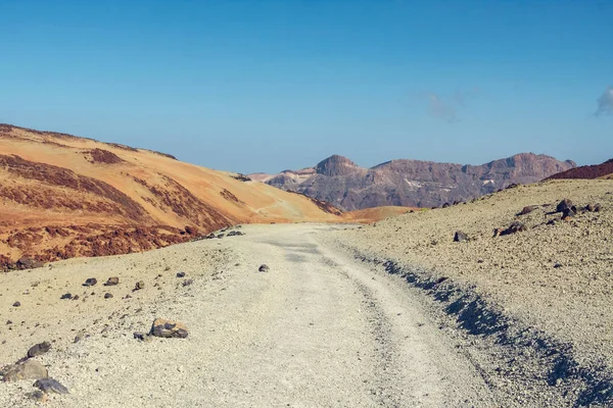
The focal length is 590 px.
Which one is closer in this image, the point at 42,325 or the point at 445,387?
the point at 445,387

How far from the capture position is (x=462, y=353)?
12766 mm

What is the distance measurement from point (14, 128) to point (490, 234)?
6826cm

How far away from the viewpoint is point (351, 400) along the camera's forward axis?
10156 mm

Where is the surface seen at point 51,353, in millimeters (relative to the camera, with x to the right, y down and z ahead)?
(-5053, 2967, 11719)

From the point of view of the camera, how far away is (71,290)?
22.2 meters

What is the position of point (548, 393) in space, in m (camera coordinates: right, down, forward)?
(4.04, 3.17, 9.89)

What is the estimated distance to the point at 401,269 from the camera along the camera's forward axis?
2312 cm

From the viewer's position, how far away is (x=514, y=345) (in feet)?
40.2

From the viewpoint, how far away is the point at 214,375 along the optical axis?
35.8ft

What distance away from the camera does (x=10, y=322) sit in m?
18.9

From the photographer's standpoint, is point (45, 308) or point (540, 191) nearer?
point (45, 308)

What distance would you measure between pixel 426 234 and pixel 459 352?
66.4 feet

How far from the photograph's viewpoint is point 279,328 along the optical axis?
47.8 feet

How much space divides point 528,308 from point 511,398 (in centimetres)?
452

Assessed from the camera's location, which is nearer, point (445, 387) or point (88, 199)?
point (445, 387)

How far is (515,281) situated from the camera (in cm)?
1745

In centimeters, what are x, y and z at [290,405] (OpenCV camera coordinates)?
(-26, 334, 978)

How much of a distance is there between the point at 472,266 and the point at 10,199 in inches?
1083

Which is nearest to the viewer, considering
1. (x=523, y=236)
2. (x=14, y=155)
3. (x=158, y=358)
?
(x=158, y=358)

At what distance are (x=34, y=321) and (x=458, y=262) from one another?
14877 millimetres

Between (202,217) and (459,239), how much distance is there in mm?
35711

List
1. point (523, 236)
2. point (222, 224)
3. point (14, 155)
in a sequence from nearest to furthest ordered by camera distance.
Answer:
point (523, 236)
point (14, 155)
point (222, 224)
